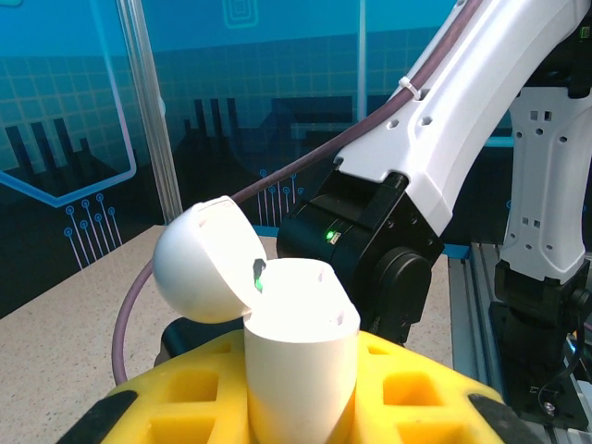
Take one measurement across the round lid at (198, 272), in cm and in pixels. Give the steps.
True size ≈ 2.4 cm
Edge pixels: (163, 295), (257, 237)
Apparent size = √((257 − 163)² + (295 − 237)²) = 110 px
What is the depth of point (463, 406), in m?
0.06
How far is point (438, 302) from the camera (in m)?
0.57
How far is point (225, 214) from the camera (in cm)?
7.9
